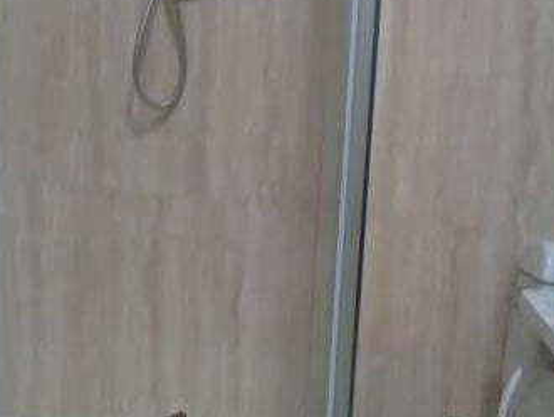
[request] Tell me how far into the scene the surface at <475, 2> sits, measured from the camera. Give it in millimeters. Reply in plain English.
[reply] The depth of the surface at <475, 2> is 1245 mm.
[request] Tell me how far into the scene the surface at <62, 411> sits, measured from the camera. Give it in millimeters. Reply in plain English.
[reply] The depth of the surface at <62, 411> is 1319 mm.
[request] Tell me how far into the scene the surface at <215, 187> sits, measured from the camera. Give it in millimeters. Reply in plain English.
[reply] The depth of the surface at <215, 187> is 1280 mm.
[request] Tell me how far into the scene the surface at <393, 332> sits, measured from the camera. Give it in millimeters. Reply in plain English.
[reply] The depth of the surface at <393, 332> is 1274 mm.
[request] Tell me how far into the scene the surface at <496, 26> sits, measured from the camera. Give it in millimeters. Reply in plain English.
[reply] The depth of the surface at <496, 26> is 1244 mm.
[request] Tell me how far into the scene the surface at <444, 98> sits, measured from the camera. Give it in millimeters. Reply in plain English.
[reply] The depth of the surface at <444, 98> is 1252 mm.
